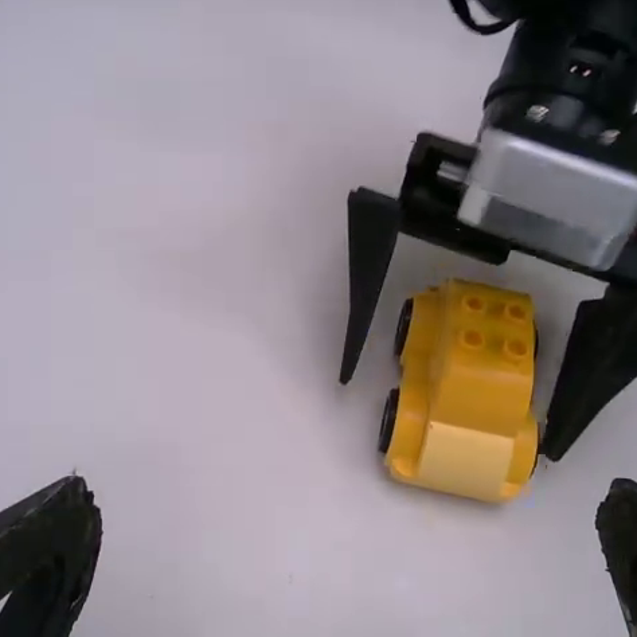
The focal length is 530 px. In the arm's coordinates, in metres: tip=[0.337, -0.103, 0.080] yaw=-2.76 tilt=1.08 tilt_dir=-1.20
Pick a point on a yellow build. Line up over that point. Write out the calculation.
Yellow build: pixel (457, 425)
Going straight down, the gripper lands at: (337, 604)
Offset right in the image ≈ 0.044 m
Offset up in the image ≈ 0.055 m
Image right, in the arm's axes = (cos(yaw), sin(yaw)) = (cos(-2.76), sin(-2.76)) = (-0.928, -0.372)
Image up, in the arm's axes = (-sin(yaw), cos(yaw)) = (0.372, -0.928)
Move = offset right × image right + offset up × image up = 0.044 × (-0.928, -0.372) + 0.055 × (0.372, -0.928) = (-0.020, -0.067) m
New position = tip + move = (0.337, -0.103) + (-0.020, -0.067) = (0.317, -0.170) m
Distance to move = √((-0.020)² + (-0.067)²) = 0.070 m
Lined up before the move (within 0.02 m)? 0.070 ≥ 0.02, so no
